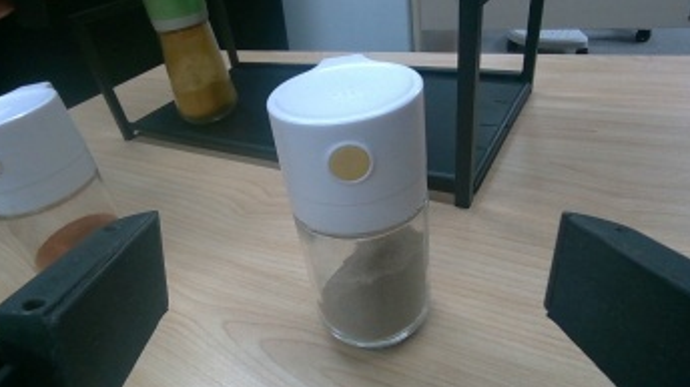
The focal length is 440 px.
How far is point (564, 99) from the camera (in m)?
0.403
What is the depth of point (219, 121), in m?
0.467
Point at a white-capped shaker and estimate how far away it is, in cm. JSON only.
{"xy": [358, 203], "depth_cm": 16.0}
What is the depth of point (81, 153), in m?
0.237
